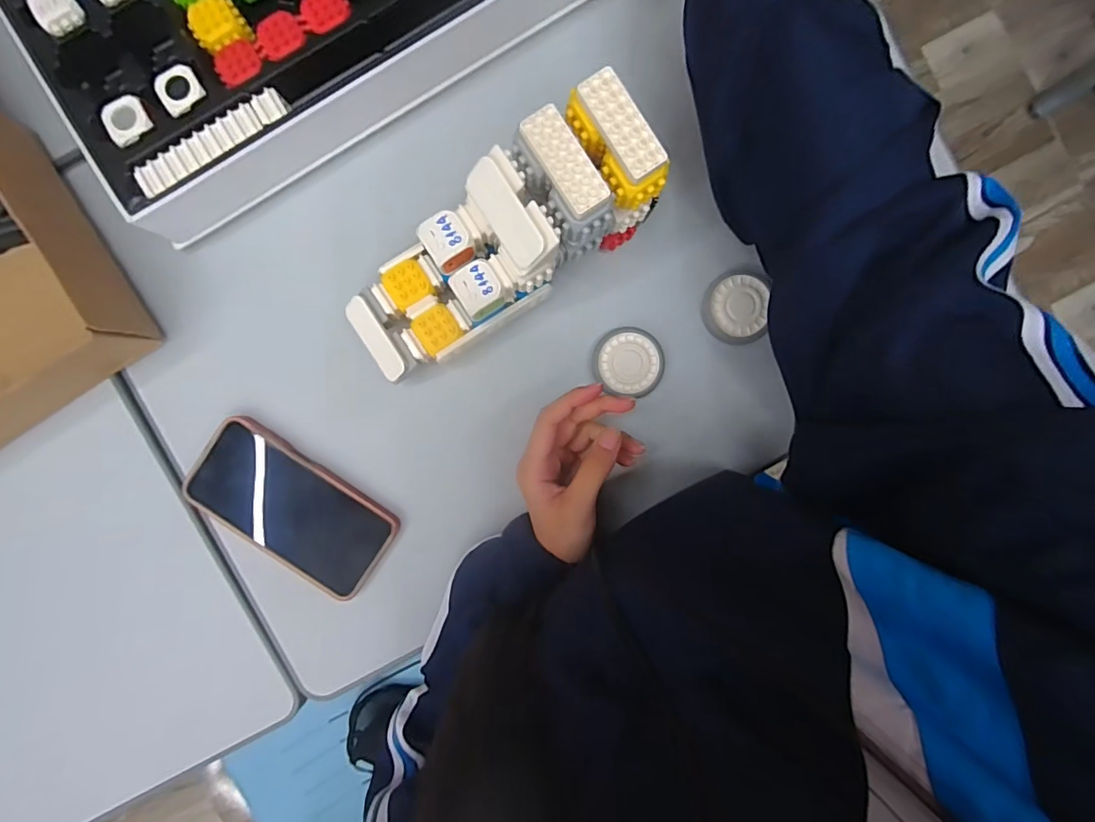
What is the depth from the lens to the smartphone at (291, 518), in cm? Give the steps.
Opposite edges: (204, 450), (376, 565)
True size parallel to the image plane ≈ 17.3 cm
Apparent size = sqrt((376 - 204)^2 + (565 - 450)^2) = 207 px
Focal length ≈ 490 px
Distance from the camera = focal length * true size / apparent size = 490 * 17.3 / 207 = 41.0 cm
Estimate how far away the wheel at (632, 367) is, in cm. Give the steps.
Opposite edges: (591, 363), (665, 363)
True size parallel to the image plane ≈ 6.1 cm
Apparent size = 665 - 591 = 74 px
Distance from the camera = focal length * true size / apparent size = 490 * 6.1 / 74 = 40.4 cm
